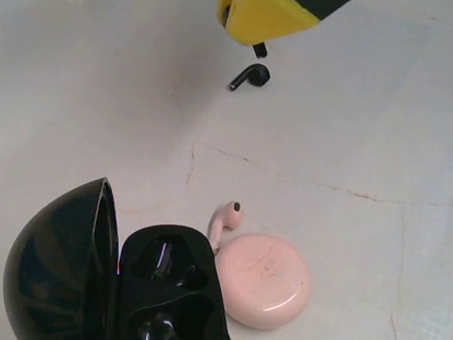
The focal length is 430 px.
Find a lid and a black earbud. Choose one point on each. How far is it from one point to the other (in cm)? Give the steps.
Lid: at (61, 276), depth ≈ 7.0 cm
Black earbud: at (257, 73), depth ≈ 31.7 cm
Difference in the image plane ≈ 13.8 cm
Depth difference = 31.7 - 7.0 = 24.7 cm
Straight-line distance = √(difference in the image plane² + depth difference²) = √(13.8² + 24.7²) = 28.3 cm
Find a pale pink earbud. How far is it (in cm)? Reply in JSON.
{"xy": [230, 216], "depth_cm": 23.8}
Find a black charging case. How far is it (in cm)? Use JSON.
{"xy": [80, 303], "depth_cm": 6.7}
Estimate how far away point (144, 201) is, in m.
0.253
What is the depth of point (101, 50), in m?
0.336
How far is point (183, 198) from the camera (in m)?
0.256
